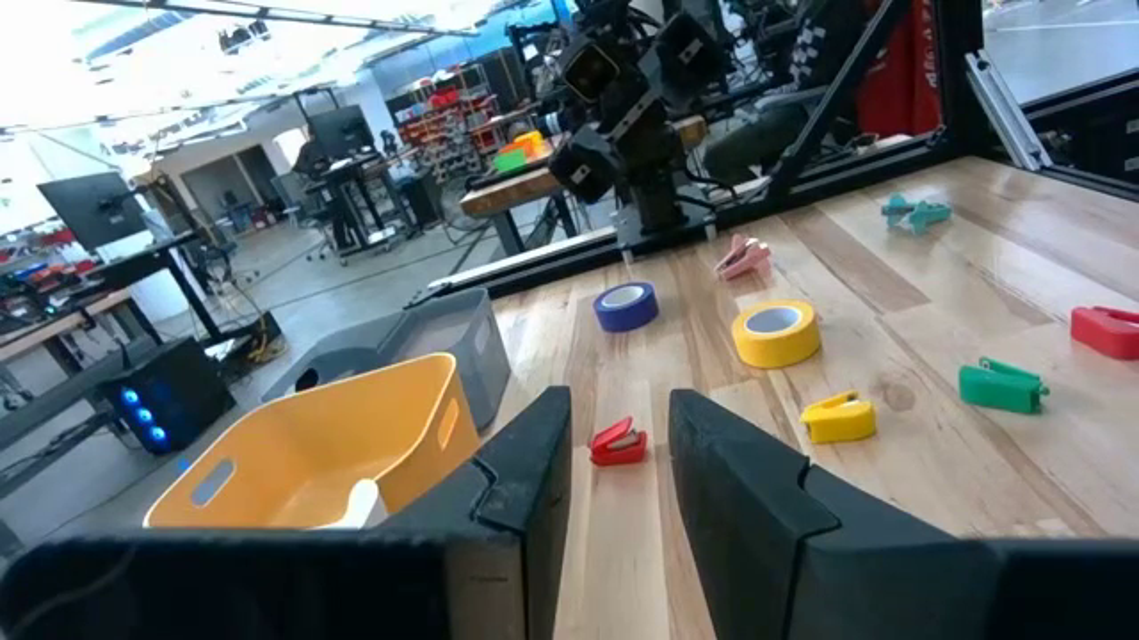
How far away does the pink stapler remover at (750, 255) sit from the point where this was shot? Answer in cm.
59.2 centimetres

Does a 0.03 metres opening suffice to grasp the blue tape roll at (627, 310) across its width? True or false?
False

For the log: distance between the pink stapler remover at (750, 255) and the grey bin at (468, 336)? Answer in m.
0.299 metres

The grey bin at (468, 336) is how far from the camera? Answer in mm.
496 millimetres

